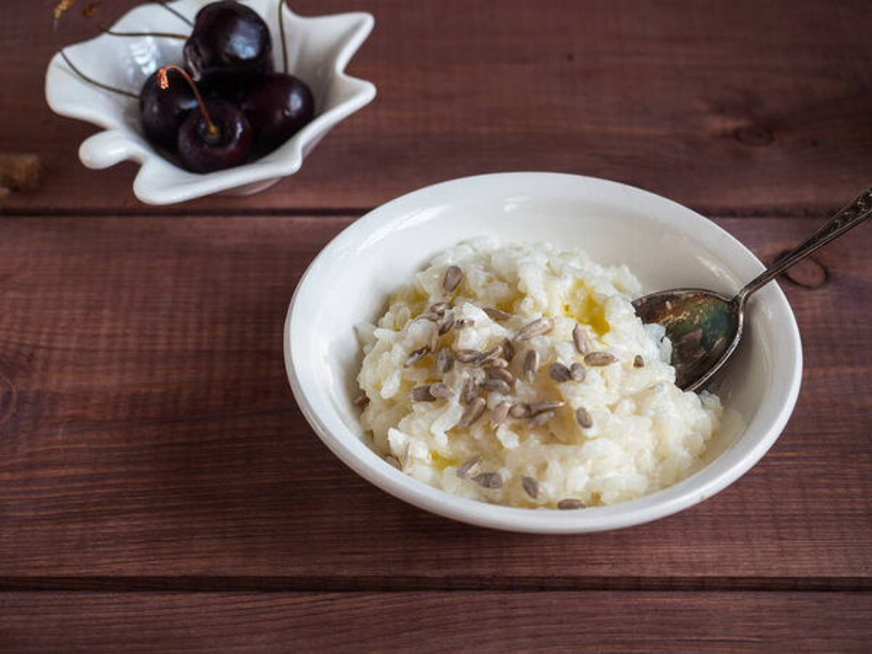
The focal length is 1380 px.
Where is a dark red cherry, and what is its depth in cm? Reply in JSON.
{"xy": [278, 108], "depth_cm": 48.5}
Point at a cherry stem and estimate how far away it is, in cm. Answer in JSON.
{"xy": [143, 34], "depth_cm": 49.1}
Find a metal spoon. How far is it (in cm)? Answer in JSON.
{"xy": [725, 316], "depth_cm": 42.1}
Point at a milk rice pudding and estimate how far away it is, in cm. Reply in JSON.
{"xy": [529, 382], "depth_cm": 39.3}
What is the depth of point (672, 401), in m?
0.393
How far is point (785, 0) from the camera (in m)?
0.577
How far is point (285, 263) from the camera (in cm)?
48.0
